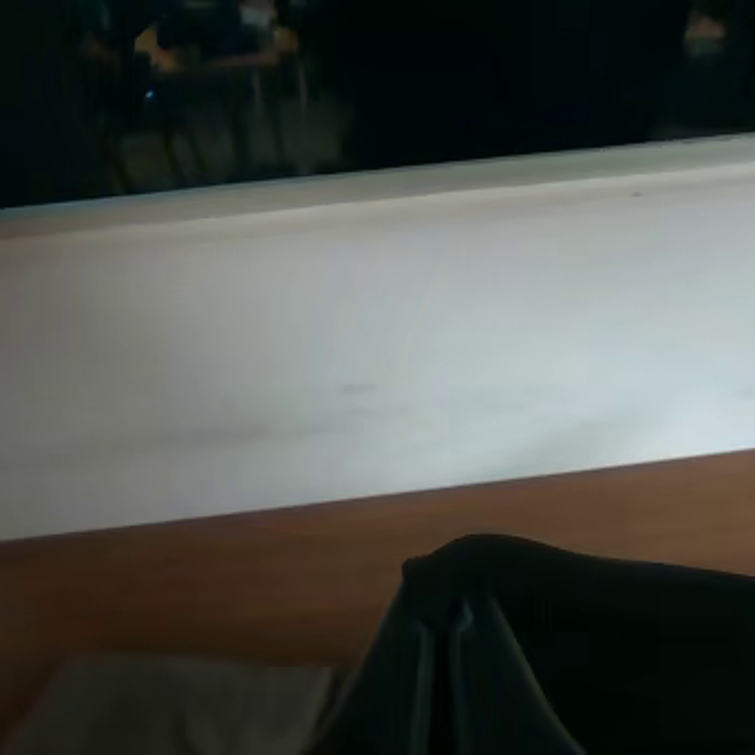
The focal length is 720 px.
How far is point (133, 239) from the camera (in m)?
0.62
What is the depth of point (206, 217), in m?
0.62
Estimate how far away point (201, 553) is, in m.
0.81
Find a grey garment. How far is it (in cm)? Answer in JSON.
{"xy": [126, 703], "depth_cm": 62.4}
